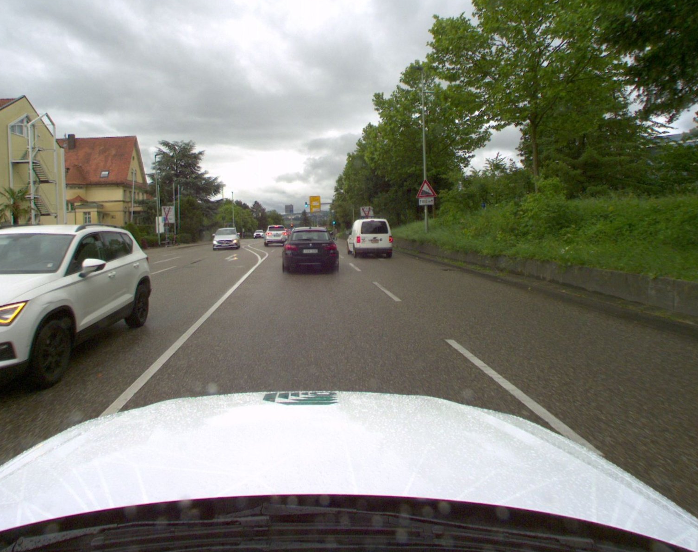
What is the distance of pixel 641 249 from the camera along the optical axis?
8.90m

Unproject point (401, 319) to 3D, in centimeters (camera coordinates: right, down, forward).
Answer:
(78, 65, 741)

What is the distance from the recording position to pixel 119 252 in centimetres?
587

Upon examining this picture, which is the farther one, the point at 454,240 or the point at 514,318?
the point at 454,240

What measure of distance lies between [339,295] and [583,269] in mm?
4983

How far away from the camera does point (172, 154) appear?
2463 inches

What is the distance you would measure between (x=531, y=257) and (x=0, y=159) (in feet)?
138

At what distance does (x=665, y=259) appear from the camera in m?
8.25

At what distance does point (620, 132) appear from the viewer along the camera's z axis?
38.1 m

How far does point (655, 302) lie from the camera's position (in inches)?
317

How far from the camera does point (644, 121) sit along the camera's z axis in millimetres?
7460

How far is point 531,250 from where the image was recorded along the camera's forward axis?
11935 millimetres

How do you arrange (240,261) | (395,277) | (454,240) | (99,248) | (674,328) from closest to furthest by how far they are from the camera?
1. (99,248)
2. (674,328)
3. (395,277)
4. (454,240)
5. (240,261)

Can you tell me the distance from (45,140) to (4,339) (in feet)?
161

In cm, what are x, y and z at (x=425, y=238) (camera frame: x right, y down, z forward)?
(337, -177, 2129)

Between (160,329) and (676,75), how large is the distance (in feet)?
28.0

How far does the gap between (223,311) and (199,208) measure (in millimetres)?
57690

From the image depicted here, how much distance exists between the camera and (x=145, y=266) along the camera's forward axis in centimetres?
688

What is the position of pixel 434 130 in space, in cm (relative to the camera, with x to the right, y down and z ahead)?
(473, -819, 2549)

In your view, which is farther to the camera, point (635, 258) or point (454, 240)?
point (454, 240)

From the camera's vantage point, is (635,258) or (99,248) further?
(635,258)

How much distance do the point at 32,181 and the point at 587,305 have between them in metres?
43.0

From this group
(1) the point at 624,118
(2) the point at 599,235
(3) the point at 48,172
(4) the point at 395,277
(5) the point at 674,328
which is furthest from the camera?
(3) the point at 48,172
